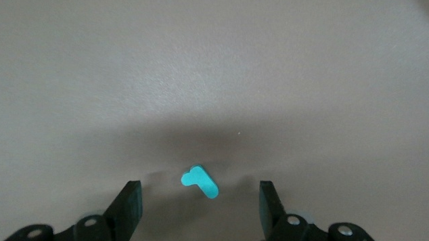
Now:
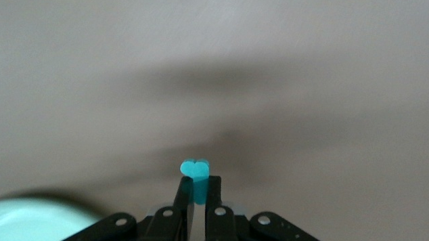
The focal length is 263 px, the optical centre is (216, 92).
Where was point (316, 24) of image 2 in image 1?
[255, 121]
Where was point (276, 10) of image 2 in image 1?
[208, 107]
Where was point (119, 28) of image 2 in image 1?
[18, 130]
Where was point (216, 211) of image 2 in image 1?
on the gripper
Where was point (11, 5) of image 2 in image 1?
out of view
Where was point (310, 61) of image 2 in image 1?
[253, 165]
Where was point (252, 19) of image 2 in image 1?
[181, 117]
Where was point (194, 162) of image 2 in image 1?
moved
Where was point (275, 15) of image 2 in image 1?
[207, 112]
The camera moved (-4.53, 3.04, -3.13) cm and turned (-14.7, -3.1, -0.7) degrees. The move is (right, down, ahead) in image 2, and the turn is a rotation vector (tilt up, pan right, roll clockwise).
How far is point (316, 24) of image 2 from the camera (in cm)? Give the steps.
In image 1: (255, 121)
Lens distortion: small
Corrected for the turn = (255, 121) rotated by (14.7, 3.1, 0.7) degrees = (270, 54)
Shift in x = 270 - 316 = -46 px
Pixels from centre = 270 - 216 = 54 px
Depth = (focal length × move right - pixels from centre × move ahead) / shift = (263 × (-4.53) - 54 × (-3.13)) / (-46) = (-1191.39 - (-169.02)) / (-46) = -1022.37 / (-46) = 22.2 cm
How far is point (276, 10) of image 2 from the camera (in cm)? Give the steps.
In image 1: (208, 107)
Lens distortion: small
Corrected for the turn = (208, 107) rotated by (14.7, 3.1, 0.7) degrees = (223, 39)
Shift in x = 223 - 276 = -53 px
Pixels from centre = 223 - 216 = 7 px
Depth = (focal length × move right - pixels from centre × move ahead) / shift = (263 × (-4.53) - 7 × (-3.13)) / (-53) = (-1191.39 - (-21.91)) / (-53) = -1169.48 / (-53) = 22.1 cm
